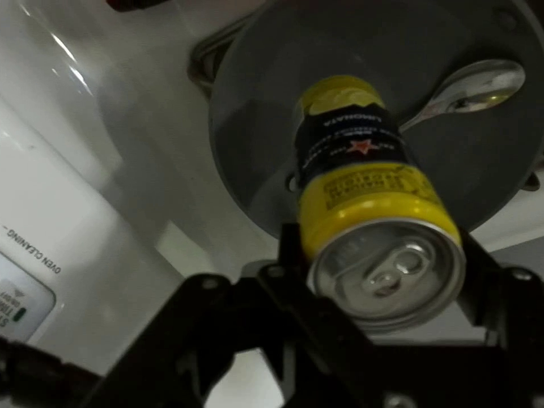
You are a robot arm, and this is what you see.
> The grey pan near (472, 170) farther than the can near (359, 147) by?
12.8 centimetres
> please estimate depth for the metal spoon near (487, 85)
25.0 centimetres
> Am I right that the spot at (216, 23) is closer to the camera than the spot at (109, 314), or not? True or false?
false
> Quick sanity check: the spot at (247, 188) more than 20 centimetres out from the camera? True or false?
true
